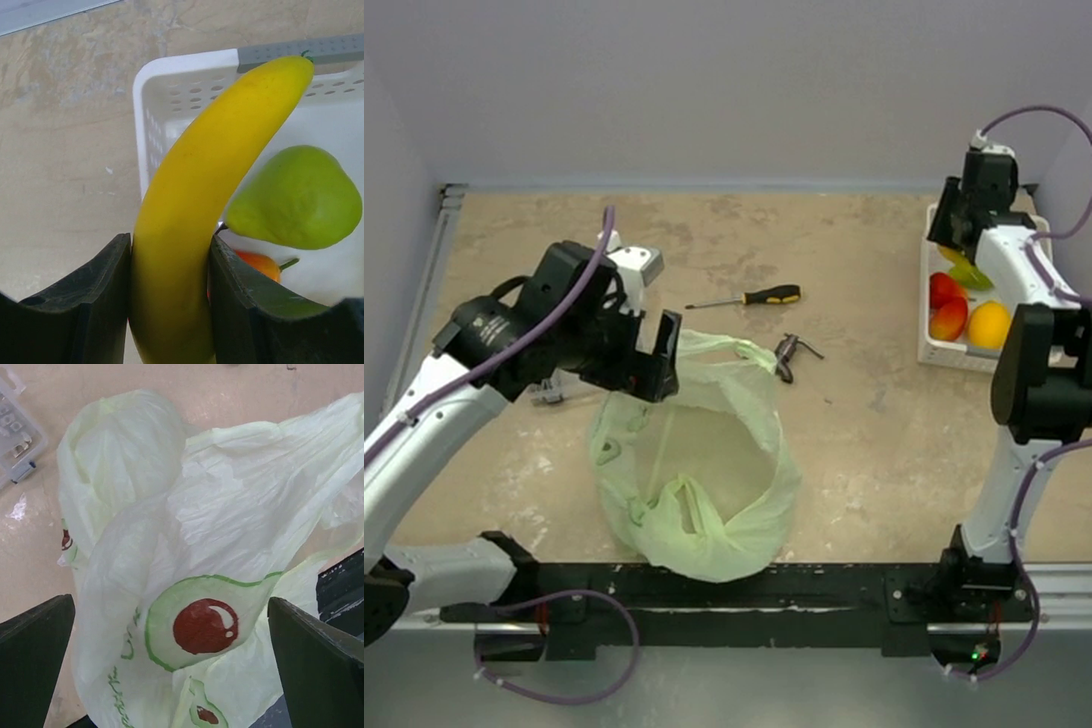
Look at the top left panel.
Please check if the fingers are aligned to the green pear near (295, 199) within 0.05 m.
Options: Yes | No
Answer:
No
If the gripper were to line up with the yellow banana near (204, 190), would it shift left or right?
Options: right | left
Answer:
right
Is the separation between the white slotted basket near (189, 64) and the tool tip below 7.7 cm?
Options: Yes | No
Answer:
No
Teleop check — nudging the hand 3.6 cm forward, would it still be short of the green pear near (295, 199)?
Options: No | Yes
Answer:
Yes
